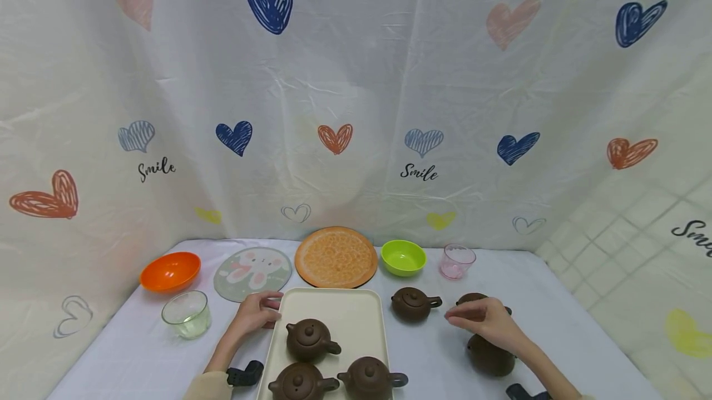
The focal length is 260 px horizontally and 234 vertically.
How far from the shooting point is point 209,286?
0.60 m

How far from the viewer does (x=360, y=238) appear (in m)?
0.74

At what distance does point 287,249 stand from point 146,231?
0.32 m

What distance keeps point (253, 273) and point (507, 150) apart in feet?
2.18

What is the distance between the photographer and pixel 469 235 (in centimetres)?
72.8

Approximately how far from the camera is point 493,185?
62.9 cm

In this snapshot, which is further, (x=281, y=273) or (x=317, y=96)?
(x=281, y=273)

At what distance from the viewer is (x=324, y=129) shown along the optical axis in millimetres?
562

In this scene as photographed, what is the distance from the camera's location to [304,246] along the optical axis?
71.3 centimetres

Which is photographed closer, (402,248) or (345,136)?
(345,136)

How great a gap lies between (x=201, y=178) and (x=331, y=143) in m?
0.32

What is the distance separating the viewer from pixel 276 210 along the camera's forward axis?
2.264 feet

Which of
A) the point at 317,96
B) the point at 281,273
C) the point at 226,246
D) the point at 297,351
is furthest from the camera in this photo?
the point at 226,246

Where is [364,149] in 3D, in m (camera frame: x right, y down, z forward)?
(0.037, -0.127, 0.596)

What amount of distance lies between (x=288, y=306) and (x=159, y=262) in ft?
1.04

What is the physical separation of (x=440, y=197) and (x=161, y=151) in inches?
25.39

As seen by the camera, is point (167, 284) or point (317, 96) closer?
point (317, 96)

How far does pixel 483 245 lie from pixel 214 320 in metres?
0.70

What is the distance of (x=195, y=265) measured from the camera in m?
0.60

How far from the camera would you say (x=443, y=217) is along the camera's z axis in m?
0.69

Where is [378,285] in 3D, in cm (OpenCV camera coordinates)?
(7.2, 22.4, 62.1)

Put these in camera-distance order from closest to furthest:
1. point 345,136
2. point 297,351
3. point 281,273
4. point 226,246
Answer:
point 297,351
point 345,136
point 281,273
point 226,246

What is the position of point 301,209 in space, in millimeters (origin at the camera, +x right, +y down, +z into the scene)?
(-122, 28, 701)
